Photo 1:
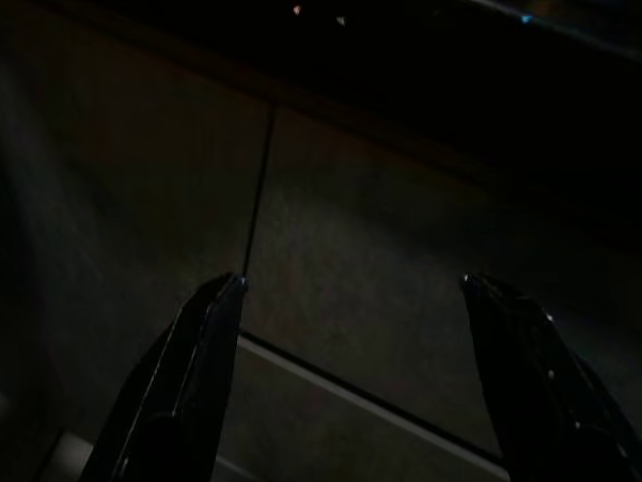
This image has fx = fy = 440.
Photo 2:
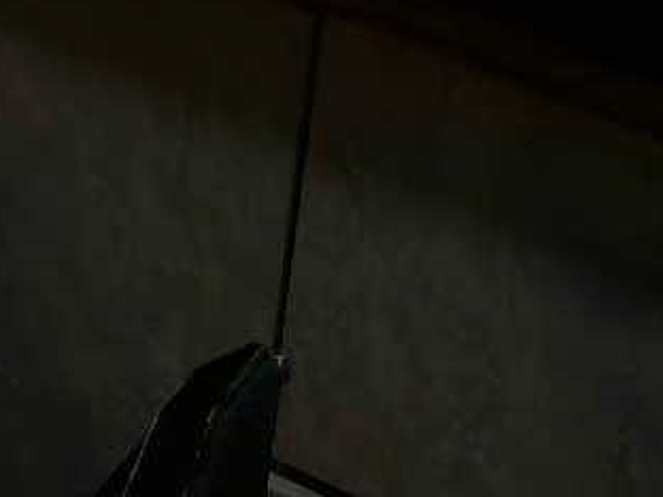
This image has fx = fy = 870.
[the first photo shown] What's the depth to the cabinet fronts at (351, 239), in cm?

Close to 21.7 cm.

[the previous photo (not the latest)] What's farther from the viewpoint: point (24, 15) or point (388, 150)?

That's point (24, 15).

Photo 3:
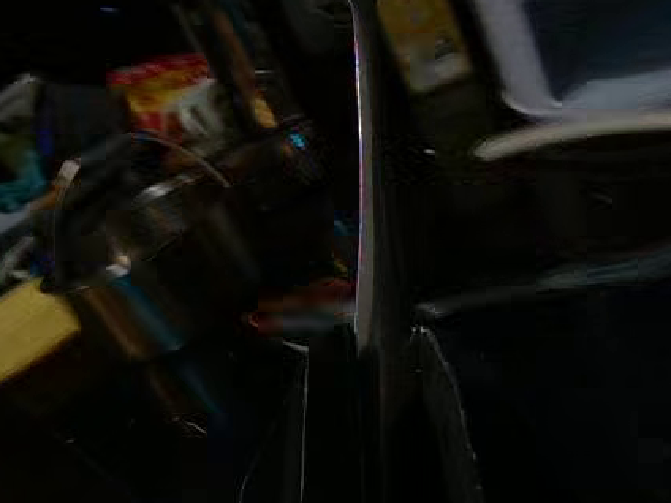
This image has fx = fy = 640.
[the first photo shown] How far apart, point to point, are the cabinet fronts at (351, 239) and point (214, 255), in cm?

That's roughly 9.3 cm.

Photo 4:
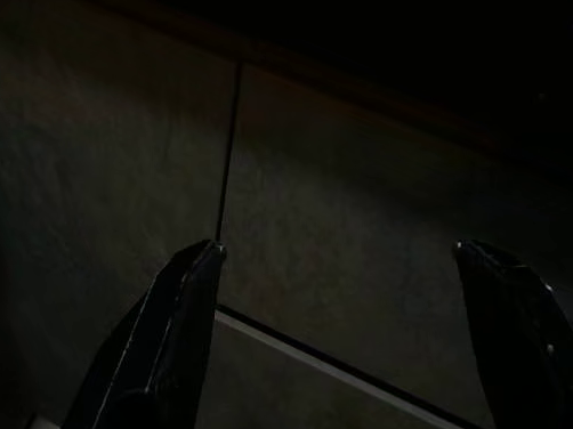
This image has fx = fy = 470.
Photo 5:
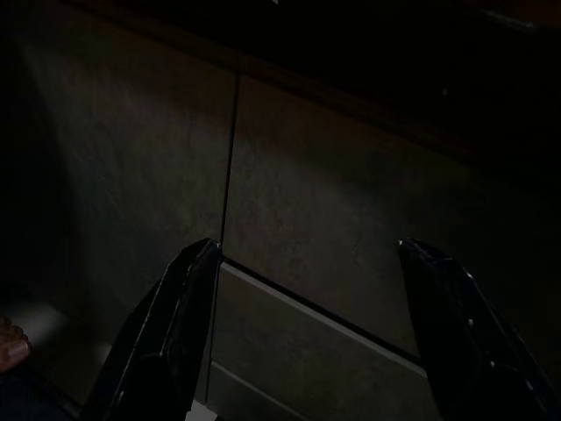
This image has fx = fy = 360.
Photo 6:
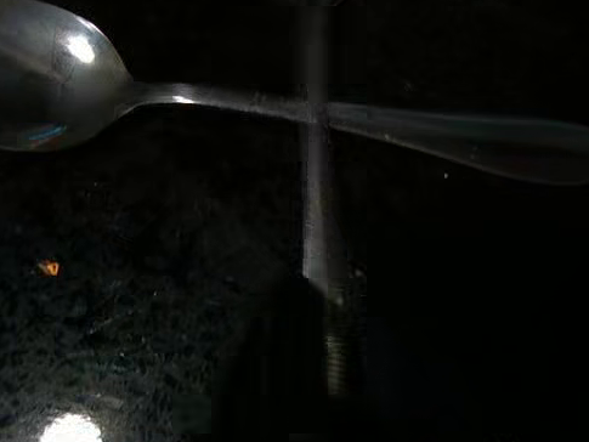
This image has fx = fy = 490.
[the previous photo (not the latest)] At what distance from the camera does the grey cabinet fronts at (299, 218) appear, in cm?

About 24.5 cm from the camera.

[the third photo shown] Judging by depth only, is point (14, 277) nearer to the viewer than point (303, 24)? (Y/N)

N

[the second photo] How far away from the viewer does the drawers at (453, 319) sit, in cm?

Approximately 22.5 cm.

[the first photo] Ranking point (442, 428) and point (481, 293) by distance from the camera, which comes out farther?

Point (442, 428).

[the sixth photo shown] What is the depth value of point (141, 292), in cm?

Maybe 13.7 cm.

